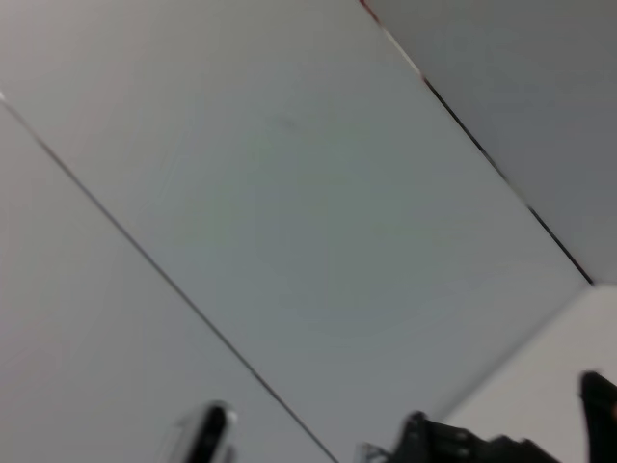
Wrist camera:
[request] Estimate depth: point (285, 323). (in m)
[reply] 0.728 metres
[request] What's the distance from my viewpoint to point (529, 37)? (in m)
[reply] 0.598 metres
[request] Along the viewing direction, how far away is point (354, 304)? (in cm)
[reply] 74.1 centimetres
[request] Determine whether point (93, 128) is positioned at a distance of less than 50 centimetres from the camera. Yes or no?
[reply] No
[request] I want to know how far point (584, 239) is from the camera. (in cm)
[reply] 72.9 centimetres
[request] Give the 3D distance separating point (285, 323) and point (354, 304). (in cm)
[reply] 9.0 centimetres
